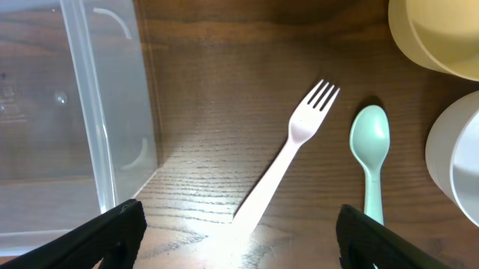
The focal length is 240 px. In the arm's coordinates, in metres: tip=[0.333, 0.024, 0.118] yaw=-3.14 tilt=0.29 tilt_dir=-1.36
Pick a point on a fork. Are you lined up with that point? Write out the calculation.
Fork: pixel (313, 107)
Going straight down, the gripper lands at: (246, 150)
Error right in the picture ≈ 0.057 m
Error up in the picture ≈ 0.040 m
Picture right, in the arm's axes = (cos(yaw), sin(yaw)) = (cos(-3.14), sin(-3.14)) = (-1.000, -0.002)
Picture up, in the arm's axes = (-sin(yaw), cos(yaw)) = (0.002, -1.000)
Move = error right * picture right + error up * picture up = 0.057 * (-1.000, -0.002) + 0.040 * (0.002, -1.000) = (-0.057, -0.040) m
Target = tip + move = (0.333, 0.024) + (-0.057, -0.040) = (0.276, -0.016) m
Distance to move = sqrt((-0.057)^2 + (-0.040)^2) = 0.070 m
Lined up (within 0.02 m)? 0.070 >= 0.02, so no
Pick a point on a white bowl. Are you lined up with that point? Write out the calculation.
White bowl: pixel (453, 139)
Going straight down, the gripper lands at: (246, 150)
Error right in the picture ≈ 0.147 m
Error up in the picture ≈ 0.020 m
Picture right, in the arm's axes = (cos(yaw), sin(yaw)) = (cos(-3.14), sin(-3.14)) = (-1.000, -0.002)
Picture up, in the arm's axes = (-sin(yaw), cos(yaw)) = (0.002, -1.000)
Move = error right * picture right + error up * picture up = 0.147 * (-1.000, -0.002) + 0.020 * (0.002, -1.000) = (-0.147, -0.020) m
Target = tip + move = (0.333, 0.024) + (-0.147, -0.020) = (0.186, 0.004) m
Distance to move = sqrt((-0.147)^2 + (-0.020)^2) = 0.148 m
Lined up (within 0.02 m)? 0.148 >= 0.02, so no
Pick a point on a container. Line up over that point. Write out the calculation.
Container: pixel (78, 165)
Going straight down, the gripper lands at: (246, 150)
Error right in the picture ≈ -0.166 m
Error up in the picture ≈ -0.019 m
Picture right, in the arm's axes = (cos(yaw), sin(yaw)) = (cos(-3.14), sin(-3.14)) = (-1.000, -0.002)
Picture up, in the arm's axes = (-sin(yaw), cos(yaw)) = (0.002, -1.000)
Move = error right * picture right + error up * picture up = -0.166 * (-1.000, -0.002) + (-0.019) * (0.002, -1.000) = (0.166, 0.019) m
Target = tip + move = (0.333, 0.024) + (0.166, 0.019) = (0.499, 0.043) m
Distance to move = sqrt(0.166^2 + 0.019^2) = 0.167 m
Lined up to begin with (within 0.02 m)? 0.167 >= 0.02, so no
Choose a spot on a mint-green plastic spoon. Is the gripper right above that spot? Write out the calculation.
Mint-green plastic spoon: pixel (370, 139)
Going straight down, the gripper lands at: (246, 150)
Error right in the picture ≈ 0.105 m
Error up in the picture ≈ 0.014 m
Picture right, in the arm's axes = (cos(yaw), sin(yaw)) = (cos(-3.14), sin(-3.14)) = (-1.000, -0.002)
Picture up, in the arm's axes = (-sin(yaw), cos(yaw)) = (0.002, -1.000)
Move = error right * picture right + error up * picture up = 0.105 * (-1.000, -0.002) + 0.014 * (0.002, -1.000) = (-0.105, -0.014) m
Target = tip + move = (0.333, 0.024) + (-0.105, -0.014) = (0.228, 0.010) m
Distance to move = sqrt((-0.105)^2 + (-0.014)^2) = 0.106 m
Lined up (within 0.02 m)? 0.106 >= 0.02, so no
